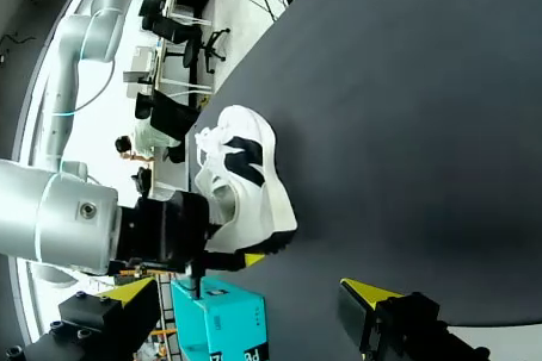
The shoe near column 242, row 188 has a width of 0.123 m.
Of the shoe near column 242, row 188 and the teal box near column 221, row 325, the one in front from the camera's view is the shoe.
